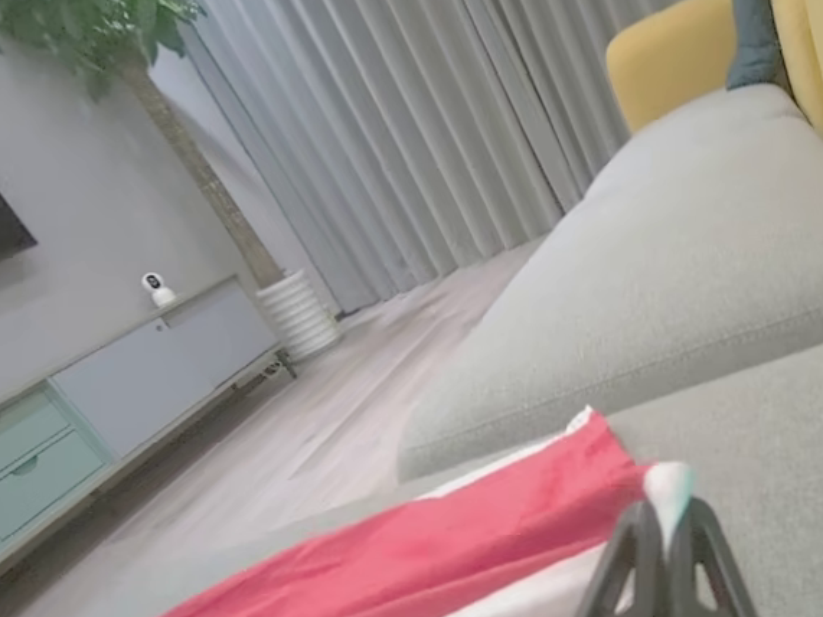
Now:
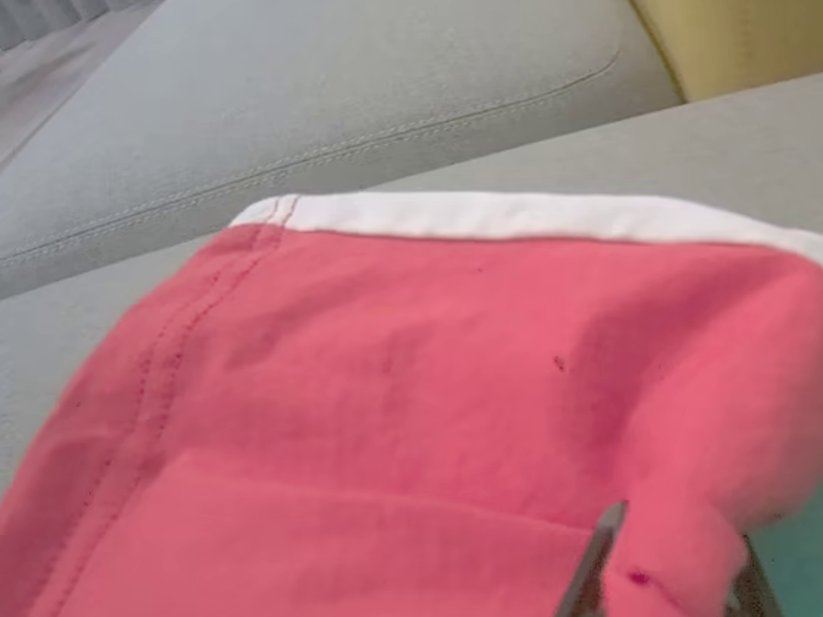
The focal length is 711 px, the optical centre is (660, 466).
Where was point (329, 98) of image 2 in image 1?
[671, 318]
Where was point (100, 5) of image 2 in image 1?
[452, 264]
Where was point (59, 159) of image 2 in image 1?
[478, 372]
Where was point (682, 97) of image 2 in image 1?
out of view
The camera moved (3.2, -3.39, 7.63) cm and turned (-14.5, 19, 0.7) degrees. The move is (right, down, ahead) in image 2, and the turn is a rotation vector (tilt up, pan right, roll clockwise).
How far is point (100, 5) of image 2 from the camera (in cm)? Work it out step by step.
Match in image 1: (452, 264)
Lens distortion: too large to triangulate
Estimated depth ≈ 286.6 cm
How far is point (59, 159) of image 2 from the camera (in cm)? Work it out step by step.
Match in image 1: (478, 372)
Lens distortion: too large to triangulate
Estimated depth ≈ 50.6 cm
